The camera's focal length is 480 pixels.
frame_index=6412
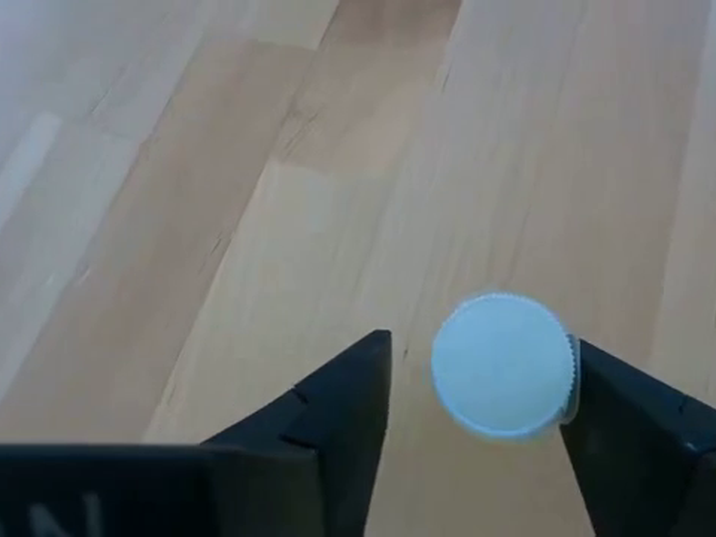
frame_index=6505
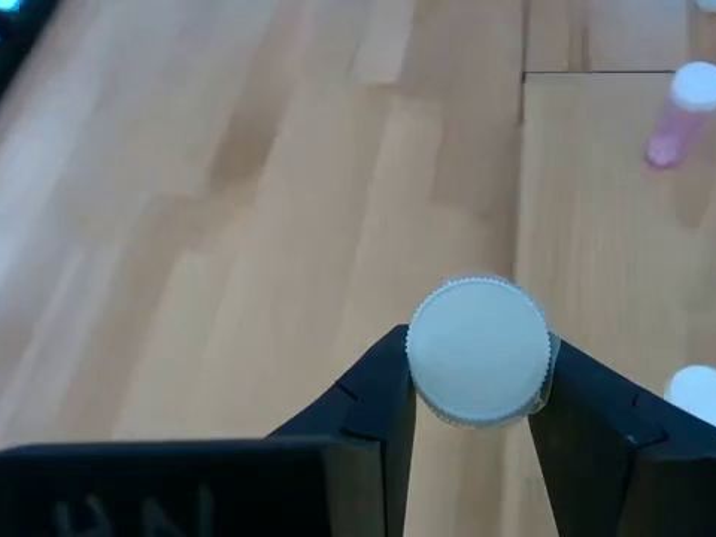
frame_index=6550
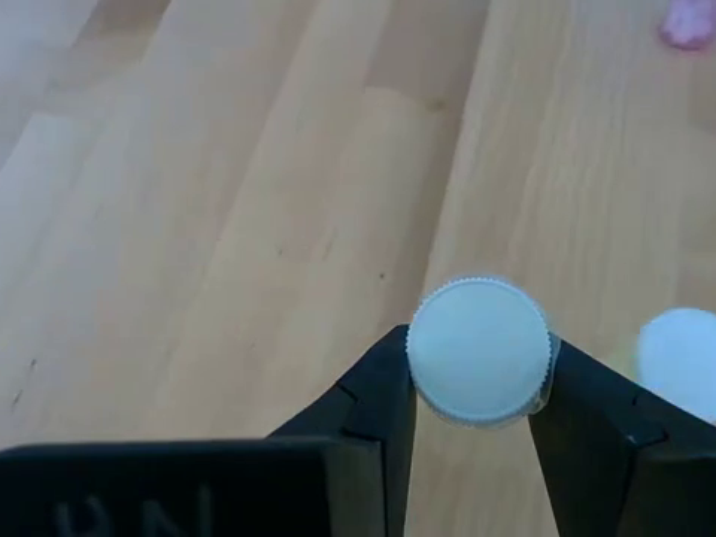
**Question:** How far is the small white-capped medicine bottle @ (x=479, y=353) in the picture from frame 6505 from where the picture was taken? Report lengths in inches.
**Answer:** 3.6 in

